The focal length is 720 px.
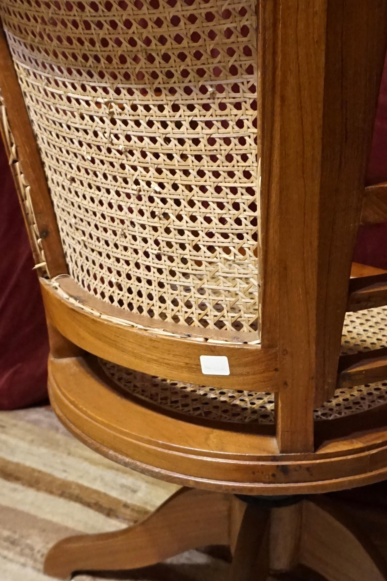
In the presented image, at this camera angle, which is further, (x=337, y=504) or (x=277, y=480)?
(x=337, y=504)

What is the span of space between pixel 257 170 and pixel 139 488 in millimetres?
907

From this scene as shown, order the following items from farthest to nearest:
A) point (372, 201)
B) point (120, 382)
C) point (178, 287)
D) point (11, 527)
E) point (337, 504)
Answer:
point (11, 527), point (337, 504), point (120, 382), point (178, 287), point (372, 201)

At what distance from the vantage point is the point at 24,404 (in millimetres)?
1523

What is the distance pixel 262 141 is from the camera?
0.47m

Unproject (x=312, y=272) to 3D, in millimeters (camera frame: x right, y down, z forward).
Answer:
(84, -13, 500)

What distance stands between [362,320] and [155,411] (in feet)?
0.87

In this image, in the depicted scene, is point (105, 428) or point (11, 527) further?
point (11, 527)

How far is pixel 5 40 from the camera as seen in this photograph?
0.64m

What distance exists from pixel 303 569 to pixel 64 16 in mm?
895

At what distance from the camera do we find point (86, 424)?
0.67 meters

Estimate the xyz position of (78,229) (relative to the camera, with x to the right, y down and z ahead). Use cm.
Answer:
(-10, -6, 67)

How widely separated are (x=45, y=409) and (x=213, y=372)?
3.39 feet

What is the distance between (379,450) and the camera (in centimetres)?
58

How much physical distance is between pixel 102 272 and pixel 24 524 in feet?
2.37

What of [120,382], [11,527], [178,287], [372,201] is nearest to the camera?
[372,201]

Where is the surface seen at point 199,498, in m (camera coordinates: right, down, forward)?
(0.01, 0.27, 0.94)

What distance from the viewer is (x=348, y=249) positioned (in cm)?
51

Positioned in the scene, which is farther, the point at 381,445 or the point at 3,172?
the point at 3,172

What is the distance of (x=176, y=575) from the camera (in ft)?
3.62

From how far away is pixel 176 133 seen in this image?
20.9 inches

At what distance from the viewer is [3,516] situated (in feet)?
4.08

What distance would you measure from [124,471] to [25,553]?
239 millimetres
